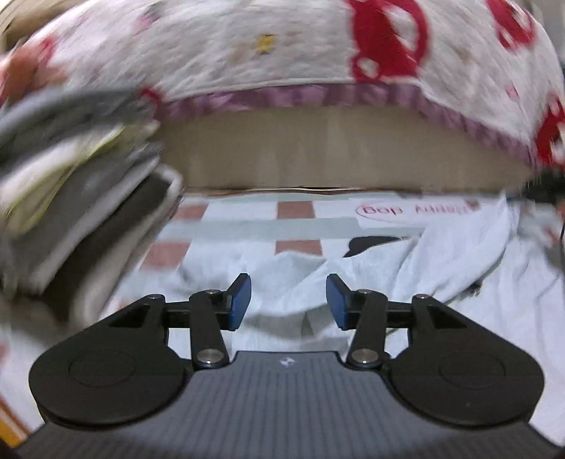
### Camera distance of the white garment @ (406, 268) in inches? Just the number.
12.6

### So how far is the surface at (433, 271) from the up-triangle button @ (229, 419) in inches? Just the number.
not in frame

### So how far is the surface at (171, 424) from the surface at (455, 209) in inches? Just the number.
21.7

